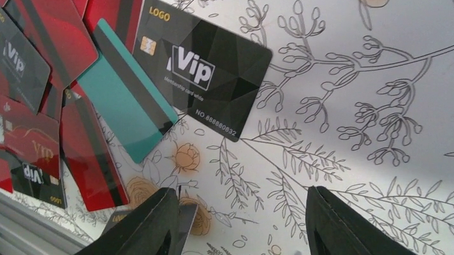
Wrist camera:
Query: If the black VIP card seen at column 204, row 65 got shoved toward the thin credit card seen at column 116, row 84, would it move to the right from the camera's view?
Result: no
Query: Which has fewer pixel columns between it and the image's left edge: the red VIP card seen at column 116, row 1 or the black VIP card seen at column 204, row 65?
Result: the red VIP card
Query: To get the red VIP card seen at column 116, row 1 centred in the shot as soon as possible, should the camera turn left or right?
Result: left
Query: Measuring in pixels up from the bottom edge of the photo, is the black VIP card seen at column 204, row 65 at a lesser height than the red VIP card seen at column 116, row 1?
Result: yes
Query: For the thin credit card seen at column 116, row 84 to be deleted by the crop, which half of the frame should be trimmed off, right or left?
Result: left
